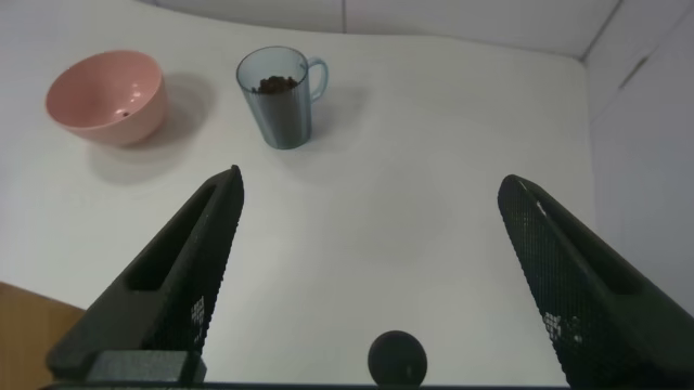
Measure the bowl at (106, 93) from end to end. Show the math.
Real size ≈ 14.8 cm
Edge pixels: (47, 97), (165, 97)
Apparent size = 165 - 47 = 118 px
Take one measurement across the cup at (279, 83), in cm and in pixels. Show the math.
Real size ≈ 11.7 cm
Edge pixels: (263, 136), (291, 48)
Apparent size = √((291 - 263)² + (136 - 48)²) = 92 px
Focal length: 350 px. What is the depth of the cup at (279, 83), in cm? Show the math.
Depth = focal length × real size / apparent size = 350 × 11.7 / 92 = 44.5 cm
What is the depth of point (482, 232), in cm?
42.0
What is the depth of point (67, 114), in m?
0.459
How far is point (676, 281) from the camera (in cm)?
29.4
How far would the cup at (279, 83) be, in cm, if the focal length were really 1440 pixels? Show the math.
Depth = focal length × real size / apparent size = 1440 × 11.7 / 92 = 183.1 cm
